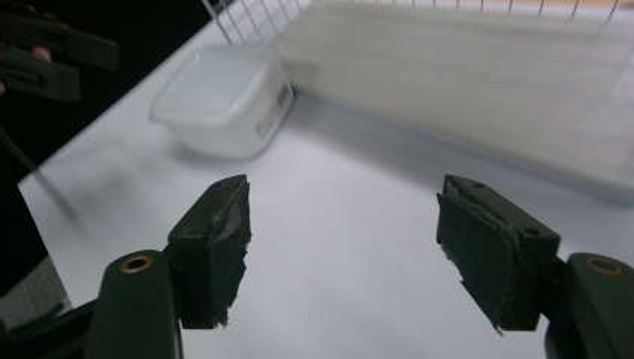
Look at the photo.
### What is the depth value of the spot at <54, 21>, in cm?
26.1 centimeters

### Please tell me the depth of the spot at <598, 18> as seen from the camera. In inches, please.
10.5 inches

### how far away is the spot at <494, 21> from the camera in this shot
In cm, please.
30.6 centimeters

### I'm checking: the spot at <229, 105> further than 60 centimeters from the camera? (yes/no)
no

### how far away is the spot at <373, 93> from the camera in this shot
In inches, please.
12.1 inches

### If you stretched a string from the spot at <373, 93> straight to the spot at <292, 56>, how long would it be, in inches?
5.3 inches

